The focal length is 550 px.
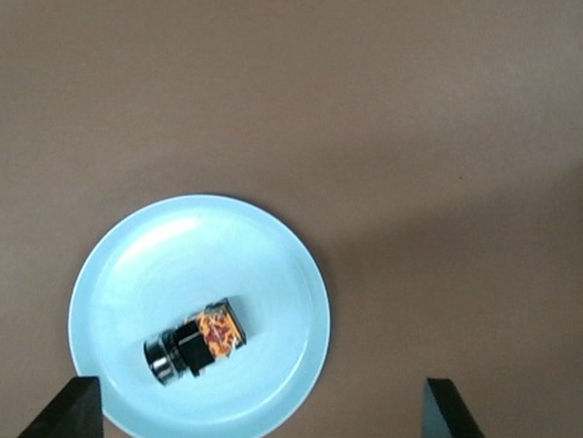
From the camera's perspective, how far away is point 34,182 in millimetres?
397

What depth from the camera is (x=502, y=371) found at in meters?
0.43

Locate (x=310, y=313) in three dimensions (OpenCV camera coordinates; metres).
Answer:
(0.014, 0.069, 0.405)

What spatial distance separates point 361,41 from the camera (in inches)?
16.06

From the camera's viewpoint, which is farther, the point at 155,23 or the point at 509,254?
the point at 509,254

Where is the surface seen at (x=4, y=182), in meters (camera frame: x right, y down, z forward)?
(-0.208, -0.027, 0.396)

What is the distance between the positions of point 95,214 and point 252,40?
174mm

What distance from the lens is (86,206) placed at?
1.315ft

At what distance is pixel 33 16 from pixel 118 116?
95 millimetres

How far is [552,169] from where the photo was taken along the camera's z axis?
0.42 meters

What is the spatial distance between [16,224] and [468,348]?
13.88 inches

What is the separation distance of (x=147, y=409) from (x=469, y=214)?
0.926 ft

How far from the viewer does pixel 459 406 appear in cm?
13.3

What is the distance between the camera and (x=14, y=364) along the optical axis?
40.3 centimetres

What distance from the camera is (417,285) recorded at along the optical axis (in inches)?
16.54

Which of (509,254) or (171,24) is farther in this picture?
(509,254)

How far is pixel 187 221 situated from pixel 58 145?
0.11 meters

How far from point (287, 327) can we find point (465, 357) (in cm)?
14.2

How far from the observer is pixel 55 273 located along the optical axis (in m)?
0.40

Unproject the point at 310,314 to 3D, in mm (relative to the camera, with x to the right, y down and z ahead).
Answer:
(14, 70, 405)
